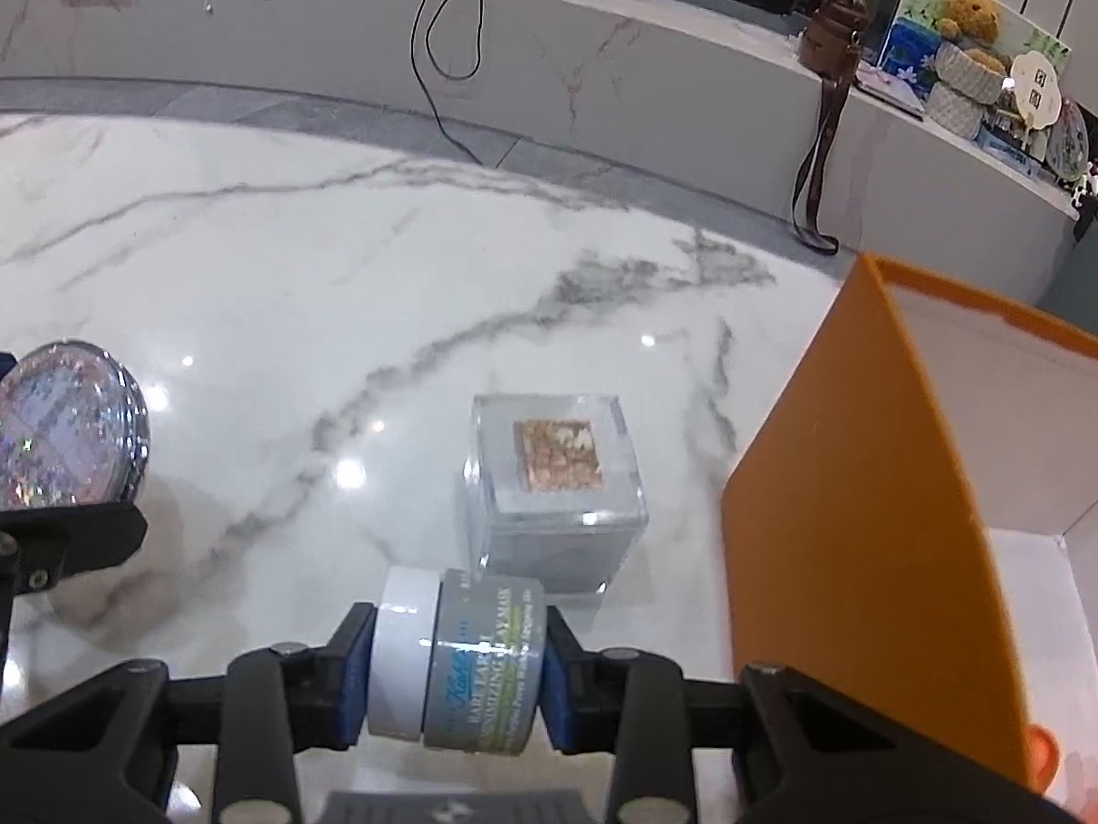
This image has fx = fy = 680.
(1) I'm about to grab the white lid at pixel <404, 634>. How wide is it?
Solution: 0.4 inches
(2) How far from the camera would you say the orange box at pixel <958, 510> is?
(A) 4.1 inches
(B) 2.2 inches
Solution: (A) 4.1 inches
